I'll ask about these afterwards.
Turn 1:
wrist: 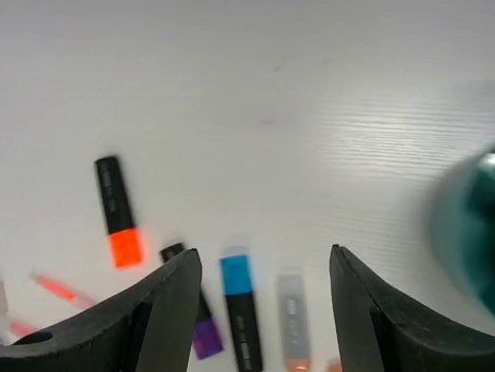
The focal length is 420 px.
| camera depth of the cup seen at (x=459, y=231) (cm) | 32.6 |
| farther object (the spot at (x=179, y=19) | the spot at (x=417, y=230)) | spot at (x=179, y=19) |
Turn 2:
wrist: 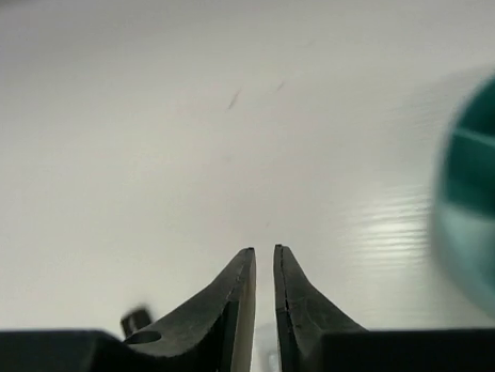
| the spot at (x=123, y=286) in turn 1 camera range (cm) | 39.9 |
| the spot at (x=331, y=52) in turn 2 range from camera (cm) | 34.8 |
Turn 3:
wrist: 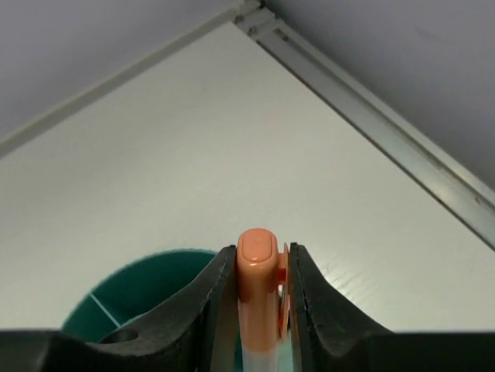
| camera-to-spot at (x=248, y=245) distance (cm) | 14.2 |
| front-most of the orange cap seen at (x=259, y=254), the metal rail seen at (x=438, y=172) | orange cap |
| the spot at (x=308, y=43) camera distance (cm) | 48.8 |
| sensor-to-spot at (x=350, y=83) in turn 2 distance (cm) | 33.2 |
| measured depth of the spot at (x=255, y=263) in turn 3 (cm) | 13.7 |
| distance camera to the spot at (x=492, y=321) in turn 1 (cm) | 33.2 |
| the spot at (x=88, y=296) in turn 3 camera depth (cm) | 25.3 |
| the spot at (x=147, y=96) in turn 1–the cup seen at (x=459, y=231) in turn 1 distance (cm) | 30.1 |
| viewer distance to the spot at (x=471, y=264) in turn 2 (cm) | 25.9 |
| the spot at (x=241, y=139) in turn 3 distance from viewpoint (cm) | 41.6 |
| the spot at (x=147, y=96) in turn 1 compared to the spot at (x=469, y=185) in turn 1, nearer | spot at (x=469, y=185) in turn 1 |
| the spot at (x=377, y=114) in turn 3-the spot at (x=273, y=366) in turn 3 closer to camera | spot at (x=273, y=366) in turn 3 |
